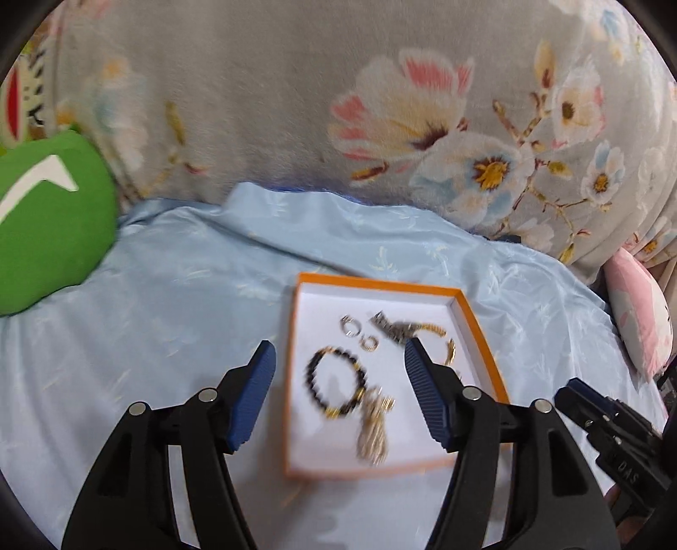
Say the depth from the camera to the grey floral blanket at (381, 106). Roughly 0.275 m.
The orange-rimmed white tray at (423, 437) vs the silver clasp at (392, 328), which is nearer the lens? The orange-rimmed white tray.
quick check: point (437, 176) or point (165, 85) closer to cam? Point (165, 85).
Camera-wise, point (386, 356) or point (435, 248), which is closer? Point (386, 356).
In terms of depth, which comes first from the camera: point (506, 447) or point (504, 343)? Point (506, 447).
